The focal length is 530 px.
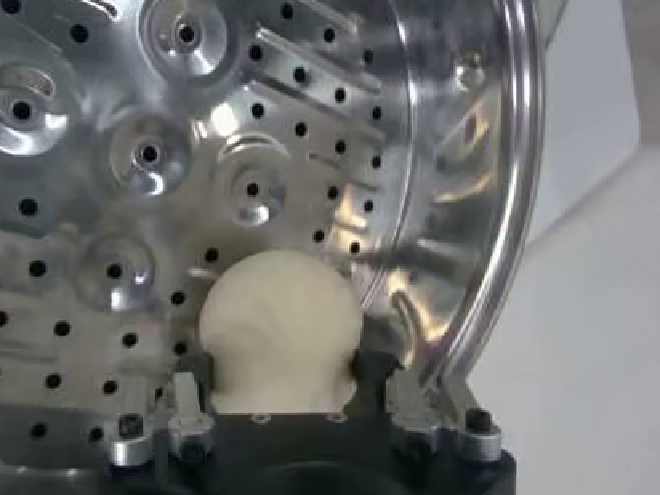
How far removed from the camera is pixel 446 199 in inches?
10.41

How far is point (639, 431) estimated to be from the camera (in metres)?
0.418

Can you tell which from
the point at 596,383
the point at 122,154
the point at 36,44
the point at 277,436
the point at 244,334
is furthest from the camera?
the point at 596,383

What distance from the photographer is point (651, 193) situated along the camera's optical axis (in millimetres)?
628

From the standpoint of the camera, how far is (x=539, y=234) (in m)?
0.608

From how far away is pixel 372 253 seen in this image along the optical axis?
277mm

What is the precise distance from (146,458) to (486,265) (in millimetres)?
171

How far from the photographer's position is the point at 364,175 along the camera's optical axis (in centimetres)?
26.9

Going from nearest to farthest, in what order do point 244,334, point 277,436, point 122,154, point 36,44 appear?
point 277,436, point 36,44, point 122,154, point 244,334

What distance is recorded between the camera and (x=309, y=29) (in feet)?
0.787

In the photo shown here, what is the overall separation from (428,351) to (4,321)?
0.597ft

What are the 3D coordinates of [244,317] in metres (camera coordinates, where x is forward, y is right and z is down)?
(0.230, -0.038, 0.031)

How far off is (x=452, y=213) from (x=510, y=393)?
10.78 inches

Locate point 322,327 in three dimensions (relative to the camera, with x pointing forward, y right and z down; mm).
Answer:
(233, -4, 35)

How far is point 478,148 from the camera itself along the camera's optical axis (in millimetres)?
248

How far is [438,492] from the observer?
14.2cm

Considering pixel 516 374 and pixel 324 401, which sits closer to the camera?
pixel 324 401

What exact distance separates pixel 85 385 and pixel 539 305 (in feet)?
1.479

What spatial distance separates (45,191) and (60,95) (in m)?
0.037

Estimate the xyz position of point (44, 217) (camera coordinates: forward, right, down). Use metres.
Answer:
(0.195, -0.113, -0.012)

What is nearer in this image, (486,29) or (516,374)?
(486,29)

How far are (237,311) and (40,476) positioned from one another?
0.381 ft
